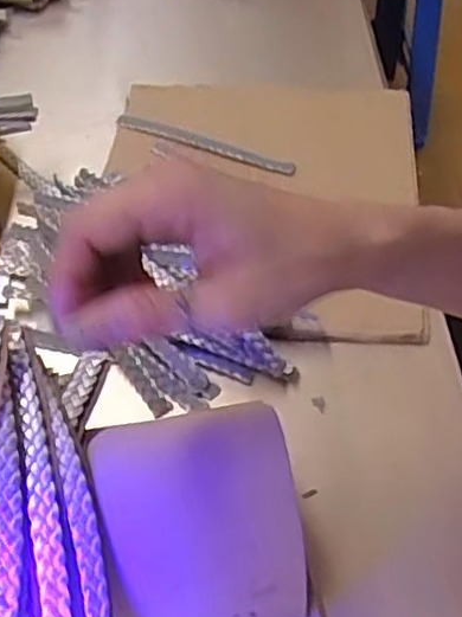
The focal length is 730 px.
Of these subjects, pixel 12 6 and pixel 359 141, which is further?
pixel 12 6

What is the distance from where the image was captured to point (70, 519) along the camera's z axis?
319 mm

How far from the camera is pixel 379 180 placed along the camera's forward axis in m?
0.613

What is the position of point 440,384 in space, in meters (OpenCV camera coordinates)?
(0.142, 0.052, 0.501)

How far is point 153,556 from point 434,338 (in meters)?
0.266

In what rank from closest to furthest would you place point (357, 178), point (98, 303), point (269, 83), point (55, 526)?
point (98, 303) → point (55, 526) → point (357, 178) → point (269, 83)

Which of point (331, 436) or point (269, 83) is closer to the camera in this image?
point (331, 436)

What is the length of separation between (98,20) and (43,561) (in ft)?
2.189

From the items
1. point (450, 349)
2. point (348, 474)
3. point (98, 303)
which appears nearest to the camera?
point (98, 303)

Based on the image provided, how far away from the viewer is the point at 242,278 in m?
0.273

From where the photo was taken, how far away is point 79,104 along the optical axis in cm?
69.6

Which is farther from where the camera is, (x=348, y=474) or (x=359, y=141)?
(x=359, y=141)

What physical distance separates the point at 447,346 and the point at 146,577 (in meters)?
0.274

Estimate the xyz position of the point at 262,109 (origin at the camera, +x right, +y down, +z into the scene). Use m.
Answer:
(0.029, -0.184, 0.700)

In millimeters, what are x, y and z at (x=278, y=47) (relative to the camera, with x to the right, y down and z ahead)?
(48, -262, 763)

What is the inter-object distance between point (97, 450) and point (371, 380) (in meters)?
0.220

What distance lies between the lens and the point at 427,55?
1.464m

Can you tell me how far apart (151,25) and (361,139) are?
29.4cm

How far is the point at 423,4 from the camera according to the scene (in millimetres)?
1421

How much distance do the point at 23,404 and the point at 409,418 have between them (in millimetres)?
263

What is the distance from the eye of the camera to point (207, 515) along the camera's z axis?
1.164 ft

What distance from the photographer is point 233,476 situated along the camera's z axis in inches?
14.15

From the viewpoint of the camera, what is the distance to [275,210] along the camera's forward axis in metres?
0.283
